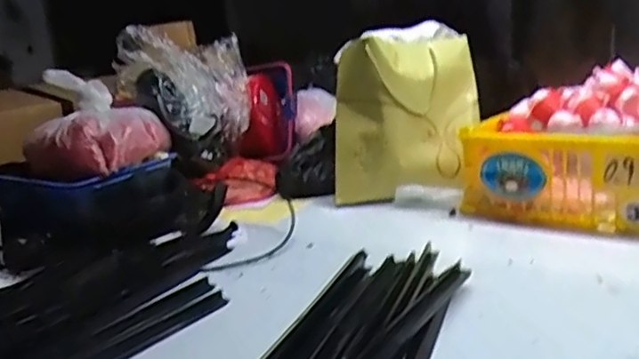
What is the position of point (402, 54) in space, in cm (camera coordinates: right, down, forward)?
(15.8, -23.8, 118.4)

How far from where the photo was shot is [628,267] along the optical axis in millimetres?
786

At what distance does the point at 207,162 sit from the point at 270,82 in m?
0.286

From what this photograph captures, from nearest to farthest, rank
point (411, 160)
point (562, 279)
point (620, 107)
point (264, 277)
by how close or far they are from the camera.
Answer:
point (562, 279), point (264, 277), point (620, 107), point (411, 160)

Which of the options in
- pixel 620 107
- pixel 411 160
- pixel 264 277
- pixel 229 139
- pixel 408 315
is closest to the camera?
pixel 408 315

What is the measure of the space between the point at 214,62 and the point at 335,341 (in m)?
0.996

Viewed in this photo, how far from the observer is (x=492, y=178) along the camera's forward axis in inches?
40.14

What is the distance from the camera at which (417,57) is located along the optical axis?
1190mm

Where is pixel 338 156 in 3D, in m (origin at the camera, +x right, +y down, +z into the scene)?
(0.036, -0.043, 1.185)

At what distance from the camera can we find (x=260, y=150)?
142.8 centimetres

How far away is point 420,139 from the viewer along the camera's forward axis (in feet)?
3.807

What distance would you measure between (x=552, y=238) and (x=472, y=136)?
215 mm

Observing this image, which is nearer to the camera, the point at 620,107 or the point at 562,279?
the point at 562,279

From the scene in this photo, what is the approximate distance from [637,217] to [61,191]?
90.1 cm

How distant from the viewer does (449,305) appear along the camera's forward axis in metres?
0.719

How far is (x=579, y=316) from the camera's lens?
680mm

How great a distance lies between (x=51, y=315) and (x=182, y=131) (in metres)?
0.566

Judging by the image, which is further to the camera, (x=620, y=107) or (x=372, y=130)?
(x=372, y=130)

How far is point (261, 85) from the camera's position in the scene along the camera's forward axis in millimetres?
1435

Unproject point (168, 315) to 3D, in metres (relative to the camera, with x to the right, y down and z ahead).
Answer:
(-0.183, 0.166, 0.756)

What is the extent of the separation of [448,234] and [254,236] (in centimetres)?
32.1

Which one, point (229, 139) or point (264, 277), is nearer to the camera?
point (264, 277)

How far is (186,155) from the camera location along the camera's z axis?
48.50 inches
